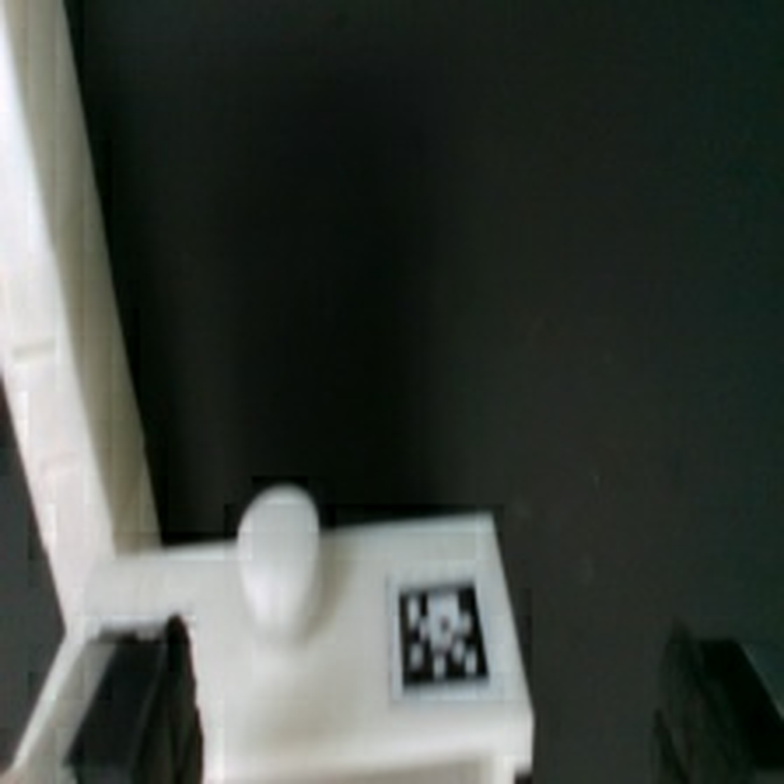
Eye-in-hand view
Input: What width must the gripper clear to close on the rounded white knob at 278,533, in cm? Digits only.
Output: 1.8
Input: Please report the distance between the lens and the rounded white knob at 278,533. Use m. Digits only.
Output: 0.130
